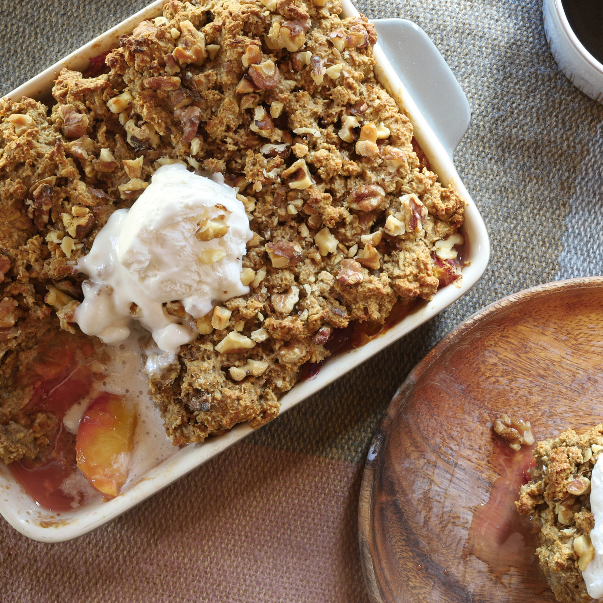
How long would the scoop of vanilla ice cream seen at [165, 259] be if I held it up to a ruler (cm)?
About 8.2 cm.

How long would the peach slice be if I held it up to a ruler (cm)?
About 4.6 cm.

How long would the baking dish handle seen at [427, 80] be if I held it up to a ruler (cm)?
About 6.4 cm.

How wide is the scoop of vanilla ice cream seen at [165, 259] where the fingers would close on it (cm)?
Looks like 5.7 cm.

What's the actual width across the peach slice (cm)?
I'd put it at 2.5 cm.

